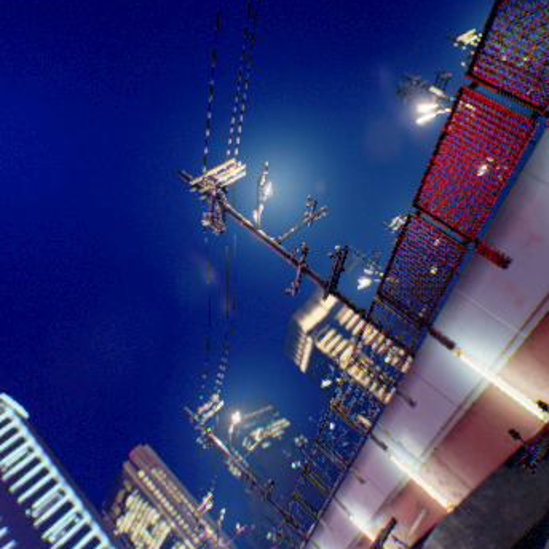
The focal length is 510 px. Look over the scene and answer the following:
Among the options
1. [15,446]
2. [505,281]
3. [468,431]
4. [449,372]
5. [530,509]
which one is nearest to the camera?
[505,281]

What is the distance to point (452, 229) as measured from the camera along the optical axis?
8.38m

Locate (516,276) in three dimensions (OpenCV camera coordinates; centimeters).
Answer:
(392, -2, 817)

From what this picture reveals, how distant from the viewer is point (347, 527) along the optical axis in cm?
1873

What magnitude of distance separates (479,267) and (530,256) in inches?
37.4

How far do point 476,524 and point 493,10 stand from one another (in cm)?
1371

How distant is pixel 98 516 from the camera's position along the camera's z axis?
71.9 m

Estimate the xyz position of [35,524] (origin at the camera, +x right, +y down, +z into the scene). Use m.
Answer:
(-29.82, 30.59, 70.68)

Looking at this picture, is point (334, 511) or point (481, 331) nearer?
point (481, 331)

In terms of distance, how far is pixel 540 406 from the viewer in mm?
7156

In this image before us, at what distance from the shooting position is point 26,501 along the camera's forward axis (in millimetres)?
72042

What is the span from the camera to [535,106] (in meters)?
6.30

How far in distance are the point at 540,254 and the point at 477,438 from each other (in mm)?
5116

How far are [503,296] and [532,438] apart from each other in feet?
7.22

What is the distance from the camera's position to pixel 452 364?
1040 centimetres

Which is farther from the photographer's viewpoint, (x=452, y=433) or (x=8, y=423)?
(x=8, y=423)

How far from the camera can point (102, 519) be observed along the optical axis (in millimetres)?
71754

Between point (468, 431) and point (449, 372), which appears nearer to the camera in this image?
point (449, 372)

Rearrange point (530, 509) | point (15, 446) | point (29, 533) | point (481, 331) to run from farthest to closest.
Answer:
point (15, 446), point (29, 533), point (530, 509), point (481, 331)

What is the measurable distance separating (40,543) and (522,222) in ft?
254

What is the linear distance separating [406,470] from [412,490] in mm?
1021

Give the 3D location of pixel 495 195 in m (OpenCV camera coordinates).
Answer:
(3.35, -1.24, 7.46)

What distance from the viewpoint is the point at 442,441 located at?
477 inches
